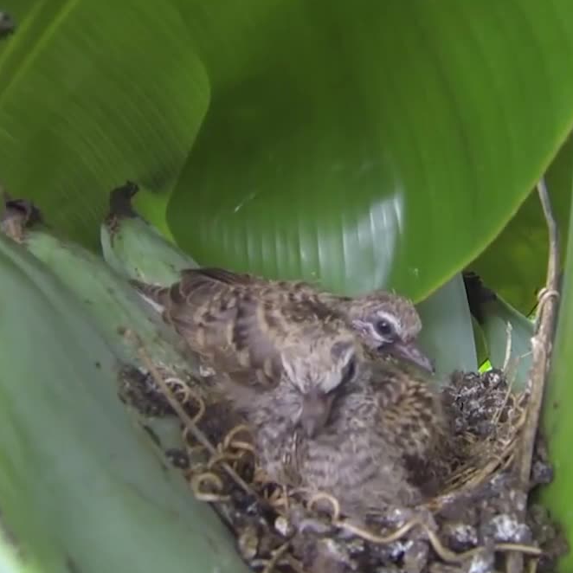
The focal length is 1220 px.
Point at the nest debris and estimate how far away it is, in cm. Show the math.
Pixel: (378, 543)
Edges: (196, 493), (551, 523)
Span in pixels = sqrt((551 - 196)^2 + (523 - 493)^2) = 356 px
Real span: about 11.2 cm
Distance from the camera = focal length * real span / span in pixels = 1220 * 11.2 / 356 = 38.4 cm
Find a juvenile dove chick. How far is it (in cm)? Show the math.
Pixel: (275, 318)
Edges: (136, 288), (419, 330)
Span in pixels = sqrt((419 - 136)^2 + (330 - 288)^2) = 286 px
Real span: about 12.3 cm
Distance from the camera = focal length * real span / span in pixels = 1220 * 12.3 / 286 = 52.5 cm
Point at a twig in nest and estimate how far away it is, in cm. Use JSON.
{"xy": [537, 371], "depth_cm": 39.2}
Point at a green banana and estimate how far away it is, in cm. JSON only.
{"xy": [91, 281], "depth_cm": 41.3}
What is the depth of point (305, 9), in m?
0.447
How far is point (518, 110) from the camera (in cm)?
39.8
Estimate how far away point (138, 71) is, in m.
0.488
